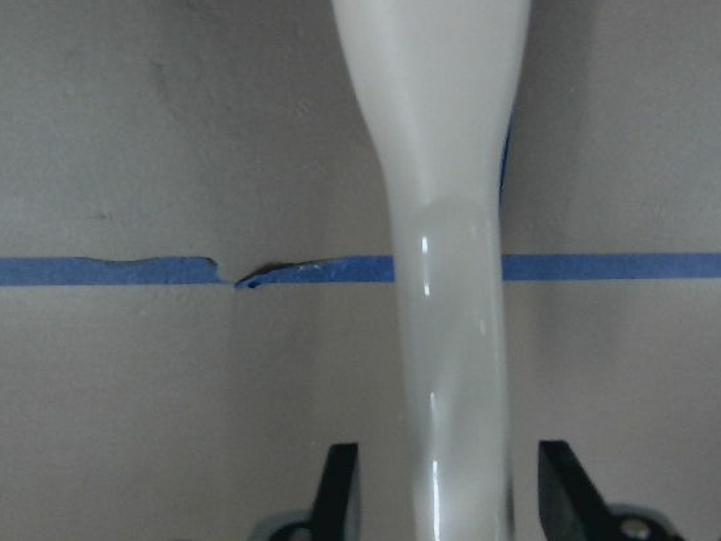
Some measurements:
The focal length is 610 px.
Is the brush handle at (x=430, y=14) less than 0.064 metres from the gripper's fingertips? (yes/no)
no
